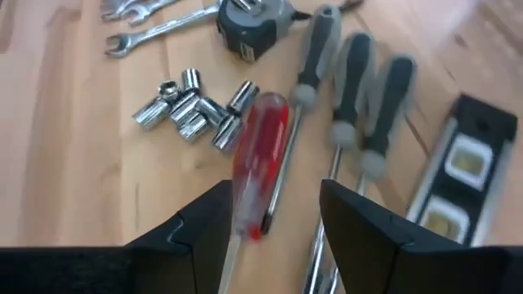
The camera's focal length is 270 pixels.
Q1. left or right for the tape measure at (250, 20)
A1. The tape measure at (250, 20) lies to the gripper's left.

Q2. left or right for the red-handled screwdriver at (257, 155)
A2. The red-handled screwdriver at (257, 155) lies to the gripper's left.

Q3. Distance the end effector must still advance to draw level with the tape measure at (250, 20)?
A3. The forward distance from the fingertips along the gripper's axis to the tape measure at (250, 20) is 15.0cm.

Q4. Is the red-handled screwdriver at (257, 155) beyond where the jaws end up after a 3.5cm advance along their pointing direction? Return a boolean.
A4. true

